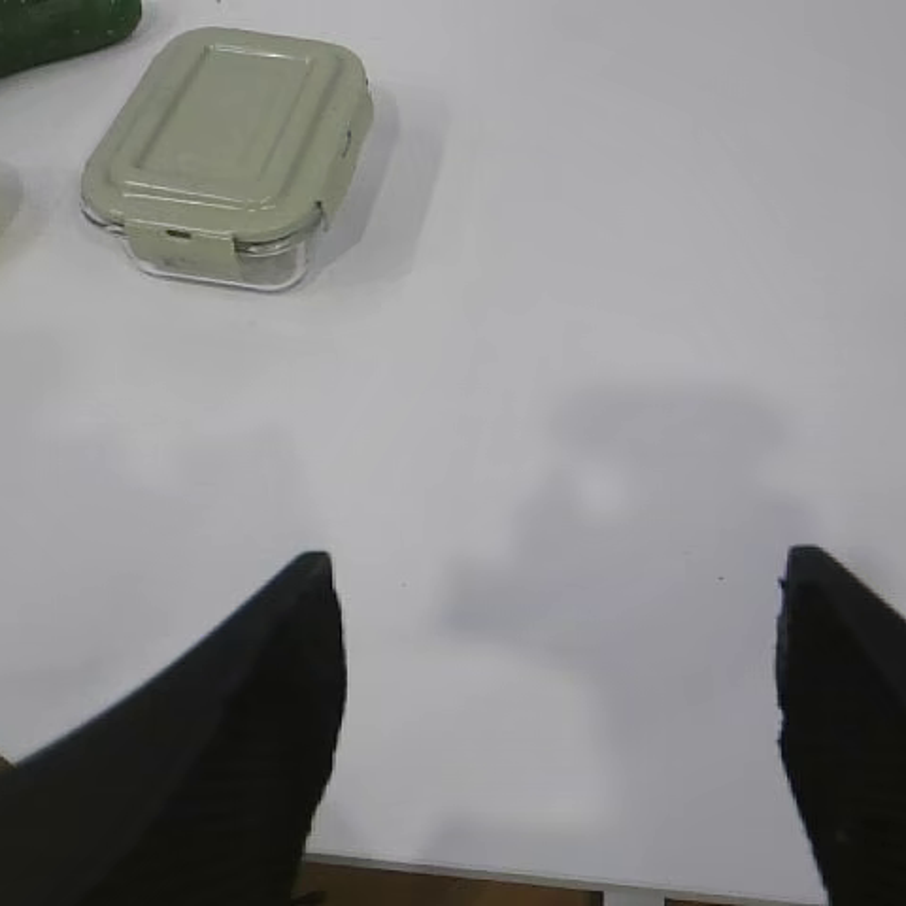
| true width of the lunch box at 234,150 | 4.2 inches |
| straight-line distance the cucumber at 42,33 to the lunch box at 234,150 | 7.6 inches |
